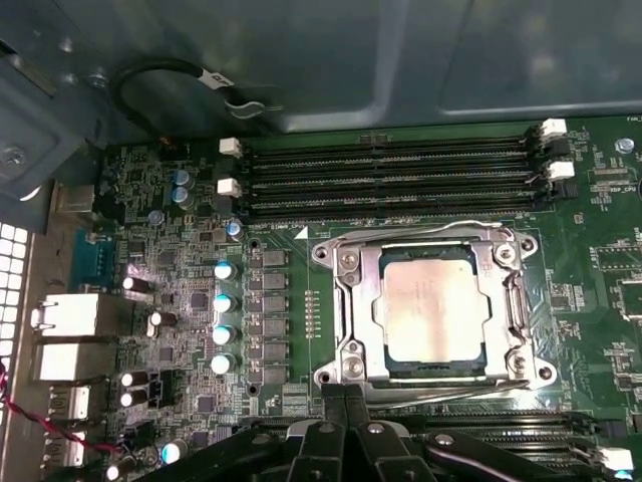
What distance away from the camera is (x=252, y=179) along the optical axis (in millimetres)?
190

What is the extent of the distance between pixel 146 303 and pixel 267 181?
0.08 m

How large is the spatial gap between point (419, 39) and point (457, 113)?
5.7 cm

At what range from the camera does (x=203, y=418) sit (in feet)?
0.57

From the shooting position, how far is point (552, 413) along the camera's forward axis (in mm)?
164

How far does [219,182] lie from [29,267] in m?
0.08

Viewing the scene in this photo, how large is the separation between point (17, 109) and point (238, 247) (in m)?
0.10

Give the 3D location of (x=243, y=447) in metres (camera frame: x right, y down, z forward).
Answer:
(-0.019, 0.051, 0.101)

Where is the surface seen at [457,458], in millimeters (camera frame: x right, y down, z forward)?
(35, 54, 100)

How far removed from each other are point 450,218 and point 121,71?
0.491 feet

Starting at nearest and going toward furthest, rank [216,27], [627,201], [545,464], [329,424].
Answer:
[329,424] < [216,27] < [545,464] < [627,201]

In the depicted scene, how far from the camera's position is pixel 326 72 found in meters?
0.16

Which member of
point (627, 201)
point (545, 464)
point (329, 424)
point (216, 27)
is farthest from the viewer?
point (627, 201)

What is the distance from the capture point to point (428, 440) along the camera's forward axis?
108mm

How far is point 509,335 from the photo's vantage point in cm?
16.7

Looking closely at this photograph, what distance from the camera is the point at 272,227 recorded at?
0.19 metres

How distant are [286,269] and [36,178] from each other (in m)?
0.11

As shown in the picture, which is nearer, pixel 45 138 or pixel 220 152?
pixel 45 138

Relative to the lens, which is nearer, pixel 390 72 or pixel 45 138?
pixel 45 138

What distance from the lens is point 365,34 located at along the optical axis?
141 mm

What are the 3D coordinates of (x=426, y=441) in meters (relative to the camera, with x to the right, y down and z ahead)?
(0.029, 0.053, 0.108)

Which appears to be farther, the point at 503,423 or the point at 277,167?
the point at 277,167

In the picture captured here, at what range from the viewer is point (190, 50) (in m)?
0.15
